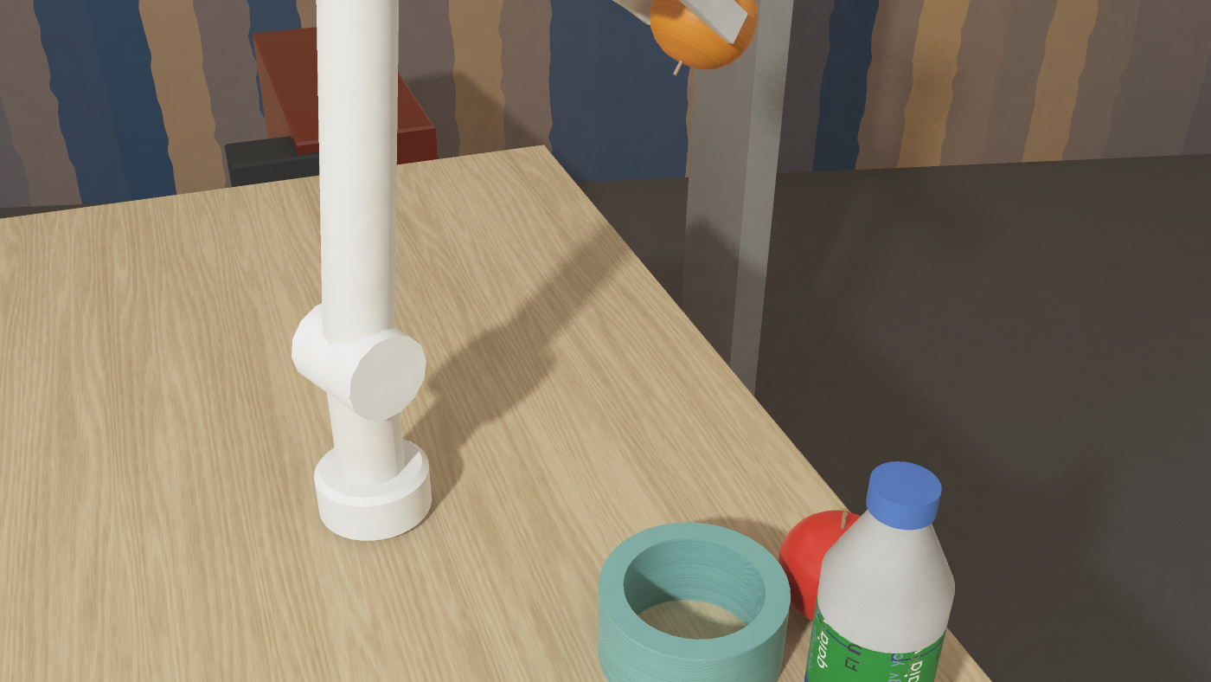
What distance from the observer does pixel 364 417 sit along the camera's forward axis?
673 millimetres

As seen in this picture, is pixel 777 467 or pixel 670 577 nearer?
pixel 670 577

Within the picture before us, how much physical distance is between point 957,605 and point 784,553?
127.5 cm

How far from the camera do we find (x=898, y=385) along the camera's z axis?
232.3cm

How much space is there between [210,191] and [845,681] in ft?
2.742

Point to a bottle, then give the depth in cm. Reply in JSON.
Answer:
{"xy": [884, 587], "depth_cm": 50.6}

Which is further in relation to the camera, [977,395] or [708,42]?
[977,395]

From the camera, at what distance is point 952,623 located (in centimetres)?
178.8

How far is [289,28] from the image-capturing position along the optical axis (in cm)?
278.7

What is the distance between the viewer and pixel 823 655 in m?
0.542

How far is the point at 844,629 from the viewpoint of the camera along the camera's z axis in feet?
1.710

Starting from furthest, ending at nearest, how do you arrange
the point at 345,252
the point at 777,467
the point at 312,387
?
the point at 312,387 > the point at 777,467 > the point at 345,252

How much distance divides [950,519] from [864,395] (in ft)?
1.218

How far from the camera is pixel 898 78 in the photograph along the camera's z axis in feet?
10.054

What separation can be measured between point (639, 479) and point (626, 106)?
2.329 metres

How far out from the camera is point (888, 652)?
0.516 m

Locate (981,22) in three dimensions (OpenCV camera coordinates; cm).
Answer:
(96.0, -81.4, 301.2)

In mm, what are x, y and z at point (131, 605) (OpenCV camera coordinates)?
(-273, 152, 679)
